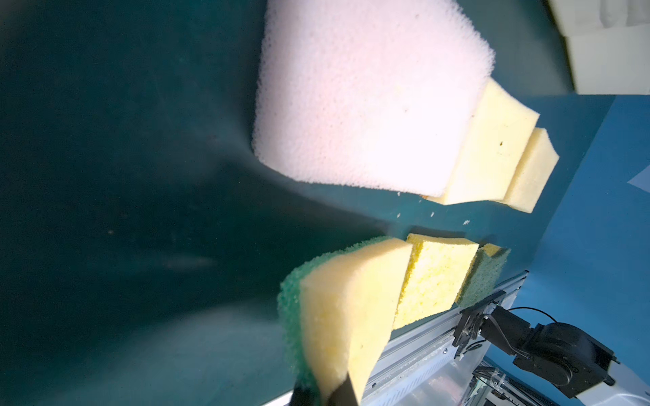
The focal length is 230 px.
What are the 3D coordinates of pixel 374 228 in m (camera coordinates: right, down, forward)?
(0.035, 0.005, 0.150)

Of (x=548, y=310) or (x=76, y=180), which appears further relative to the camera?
(x=548, y=310)

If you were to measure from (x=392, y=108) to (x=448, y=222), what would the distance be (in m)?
0.16

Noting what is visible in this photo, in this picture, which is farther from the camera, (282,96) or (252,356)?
(252,356)

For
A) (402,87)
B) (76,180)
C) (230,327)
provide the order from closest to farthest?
(76,180) → (402,87) → (230,327)

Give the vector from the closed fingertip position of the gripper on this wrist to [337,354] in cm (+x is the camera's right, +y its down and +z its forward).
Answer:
(0.5, -1.1, -2.4)

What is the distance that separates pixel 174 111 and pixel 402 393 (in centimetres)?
38.4

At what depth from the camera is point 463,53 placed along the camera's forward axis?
0.10 m

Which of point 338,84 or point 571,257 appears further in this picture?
point 571,257

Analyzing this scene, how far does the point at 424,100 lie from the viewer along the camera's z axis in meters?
0.10

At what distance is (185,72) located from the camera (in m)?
0.07

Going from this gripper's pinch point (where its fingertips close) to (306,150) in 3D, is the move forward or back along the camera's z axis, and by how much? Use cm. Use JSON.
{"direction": "back", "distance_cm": 2.1}

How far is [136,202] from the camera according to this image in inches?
2.85

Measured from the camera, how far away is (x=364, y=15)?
69 mm

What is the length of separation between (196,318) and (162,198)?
0.172 ft

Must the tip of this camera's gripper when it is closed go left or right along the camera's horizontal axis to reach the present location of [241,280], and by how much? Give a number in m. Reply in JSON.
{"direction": "left", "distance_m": 0.037}

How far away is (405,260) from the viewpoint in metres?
0.15

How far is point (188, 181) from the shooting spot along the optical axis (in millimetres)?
78

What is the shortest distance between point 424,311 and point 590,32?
0.25 m

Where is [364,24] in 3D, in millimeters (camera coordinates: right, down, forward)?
(14, -56, 70)

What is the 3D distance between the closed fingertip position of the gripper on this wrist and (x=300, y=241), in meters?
0.05

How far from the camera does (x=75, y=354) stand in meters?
0.08

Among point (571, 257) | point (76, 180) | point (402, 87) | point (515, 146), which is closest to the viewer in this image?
point (76, 180)

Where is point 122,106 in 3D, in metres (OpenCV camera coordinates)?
(-0.055, -0.030, 0.063)

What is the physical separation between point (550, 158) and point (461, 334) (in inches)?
10.48

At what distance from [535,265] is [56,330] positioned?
0.81m

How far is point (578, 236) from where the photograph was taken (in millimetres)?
520
